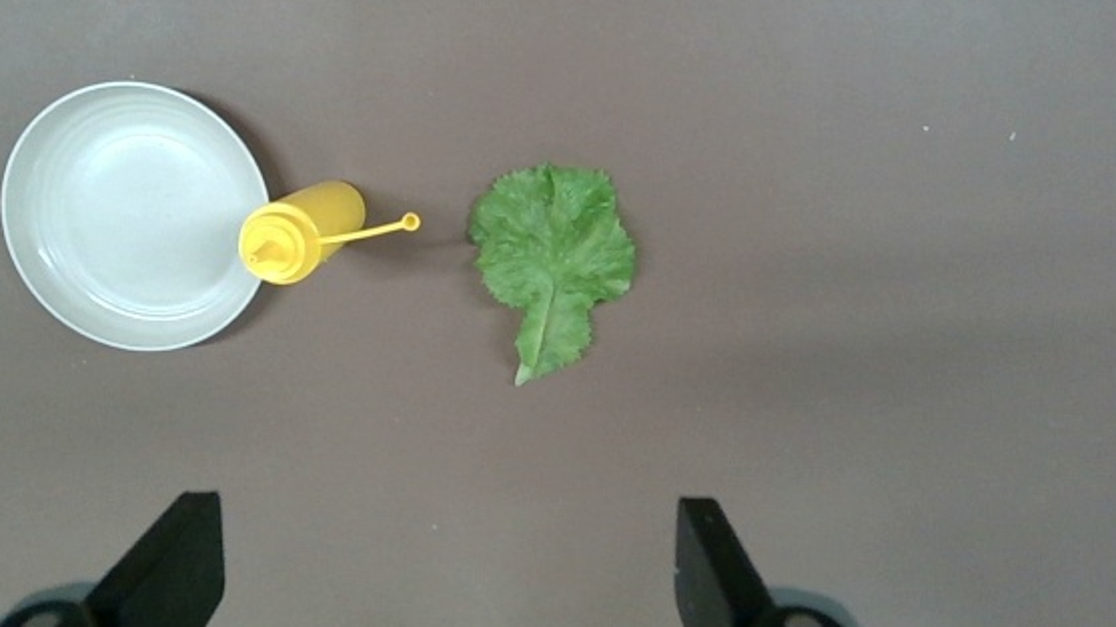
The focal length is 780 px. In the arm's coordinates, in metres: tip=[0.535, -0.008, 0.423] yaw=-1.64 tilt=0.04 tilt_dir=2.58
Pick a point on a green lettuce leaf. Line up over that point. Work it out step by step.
Green lettuce leaf: pixel (558, 251)
Spot straight below the gripper: (498, 229)
Offset right in the picture ~ 0.043 m
Offset up in the picture ~ -0.016 m
Picture right, in the arm's axes = (cos(yaw), sin(yaw)) = (cos(-1.64), sin(-1.64)) = (-0.069, -0.998)
Picture up, in the arm's axes = (-sin(yaw), cos(yaw)) = (0.998, -0.069)
Move = offset right * picture right + offset up * picture up = 0.043 * (-0.069, -0.998) + (-0.016) * (0.998, -0.069) = (-0.019, -0.042) m
New position = tip + move = (0.535, -0.008) + (-0.019, -0.042) = (0.516, -0.050) m
Length of the move = sqrt((-0.019)**2 + (-0.042)**2) = 0.046 m
Already lined up (within 0.02 m)? 0.046 >= 0.02, so no
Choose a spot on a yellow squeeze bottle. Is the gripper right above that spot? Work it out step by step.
Yellow squeeze bottle: pixel (295, 231)
Spot straight below the gripper: (498, 229)
Offset right in the picture ~ -0.109 m
Offset up in the picture ~ 0.022 m
Picture right, in the arm's axes = (cos(yaw), sin(yaw)) = (cos(-1.64), sin(-1.64)) = (-0.069, -0.998)
Picture up, in the arm's axes = (-sin(yaw), cos(yaw)) = (0.998, -0.069)
Move = offset right * picture right + offset up * picture up = -0.109 * (-0.069, -0.998) + 0.022 * (0.998, -0.069) = (0.029, 0.107) m
New position = tip + move = (0.535, -0.008) + (0.029, 0.107) = (0.564, 0.099) m
Length of the move = sqrt(0.029**2 + 0.107**2) = 0.111 m
Lined up (within 0.02 m)? 0.111 >= 0.02, so no
